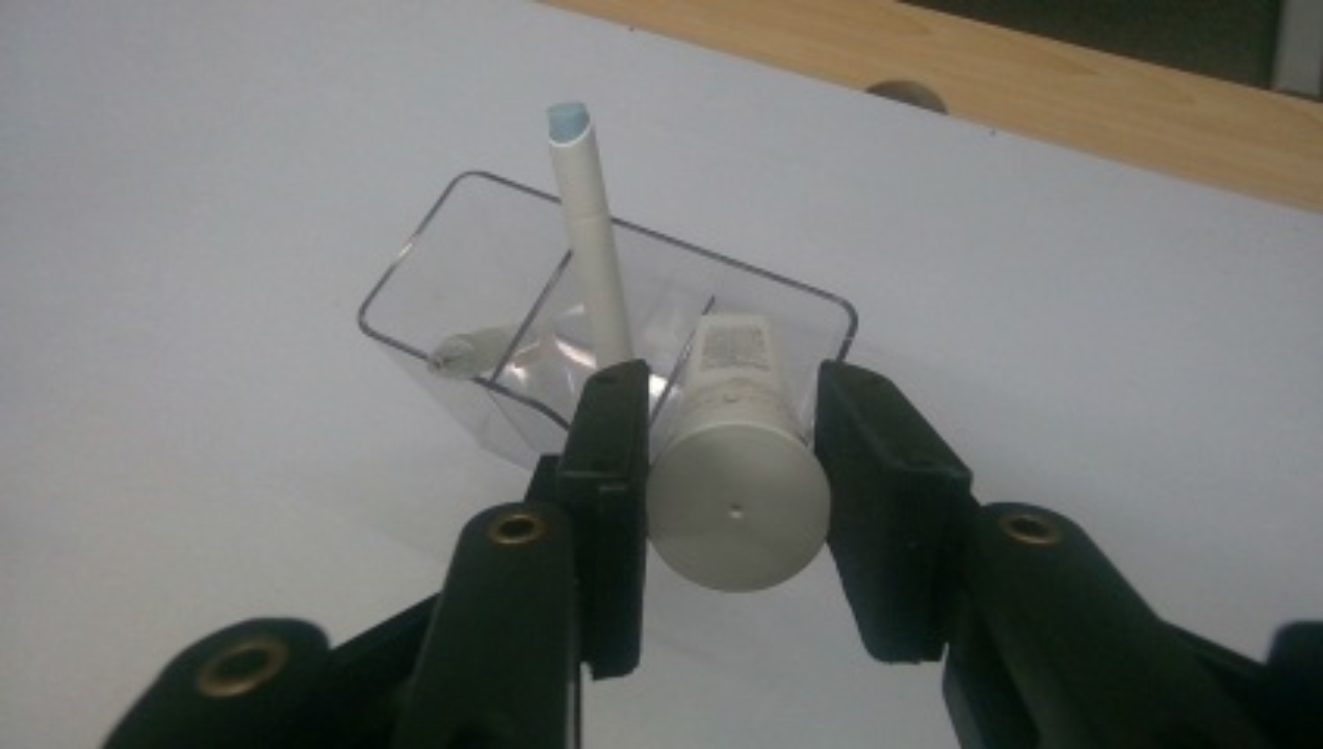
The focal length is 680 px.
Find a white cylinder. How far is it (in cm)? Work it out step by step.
Position in the image: (737, 479)
Opposite edges: (666, 452), (809, 452)
Apparent size = 809 - 666 = 143 px
Physical size ≈ 1.8 cm
Distance = focal length × physical size / apparent size = 680 × 1.8 / 143 = 8.6 cm
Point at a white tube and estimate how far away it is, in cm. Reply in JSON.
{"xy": [575, 160], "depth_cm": 17.5}
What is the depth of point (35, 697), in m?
0.248
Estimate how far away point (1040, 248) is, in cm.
30.3
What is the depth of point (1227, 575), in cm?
24.2
